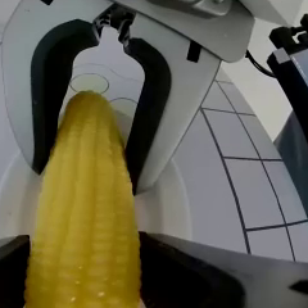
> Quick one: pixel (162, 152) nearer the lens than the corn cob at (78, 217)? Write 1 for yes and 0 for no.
0
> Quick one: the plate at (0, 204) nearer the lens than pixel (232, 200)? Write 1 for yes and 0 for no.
1
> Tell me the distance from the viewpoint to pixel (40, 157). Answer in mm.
about 97 millimeters
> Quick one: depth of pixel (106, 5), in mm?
about 73 millimeters
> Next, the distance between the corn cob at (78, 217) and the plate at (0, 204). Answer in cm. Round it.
about 7 centimeters
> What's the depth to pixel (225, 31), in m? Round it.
about 0.09 meters
